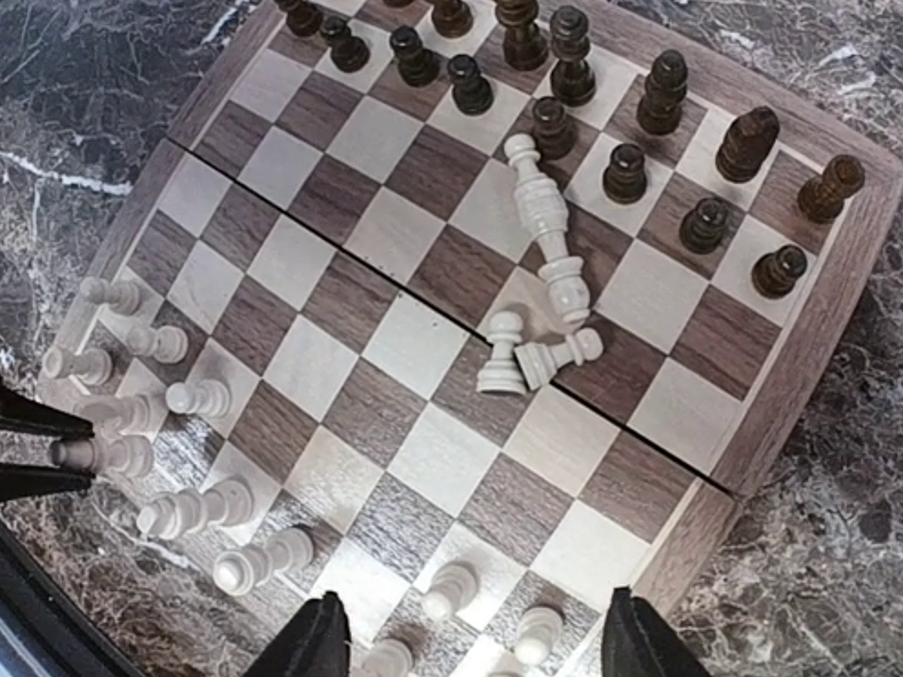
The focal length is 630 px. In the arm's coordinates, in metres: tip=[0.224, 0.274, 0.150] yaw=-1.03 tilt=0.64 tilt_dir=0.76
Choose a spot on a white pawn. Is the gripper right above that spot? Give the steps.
White pawn: pixel (248, 566)
Where the gripper would land: (531, 524)
Offset right in the picture ≈ -0.084 m
Offset up in the picture ≈ -0.012 m
Picture right, in the arm's axes = (cos(yaw), sin(yaw)) = (cos(-1.03), sin(-1.03)) = (0.515, -0.857)
Picture up, in the arm's axes = (-sin(yaw), cos(yaw)) = (0.857, 0.515)
Move = offset right × picture right + offset up × picture up = -0.084 × (0.515, -0.857) + (-0.012) × (0.857, 0.515) = (-0.054, 0.066) m
Goal = tip + move = (0.224, 0.274) + (-0.054, 0.066) = (0.170, 0.340) m
Length of the move = √((-0.054)² + 0.066²) = 0.085 m
Lined up (within 0.02 m)? 0.085 ≥ 0.02, so no
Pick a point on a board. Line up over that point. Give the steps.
Board: pixel (321, 224)
Where the gripper would land: (531, 524)
Offset right in the picture ≈ -0.080 m
Offset up in the picture ≈ 0.110 m
Picture right, in the arm's axes = (cos(yaw), sin(yaw)) = (cos(-1.03), sin(-1.03)) = (0.515, -0.857)
Picture up, in the arm's axes = (-sin(yaw), cos(yaw)) = (0.857, 0.515)
Move = offset right × picture right + offset up × picture up = -0.080 × (0.515, -0.857) + 0.110 × (0.857, 0.515) = (0.053, 0.125) m
Goal = tip + move = (0.224, 0.274) + (0.053, 0.125) = (0.277, 0.399) m
Length of the move = √(0.053² + 0.125²) = 0.136 m
Lined up to begin with (within 0.02 m)? 0.136 ≥ 0.02, so no
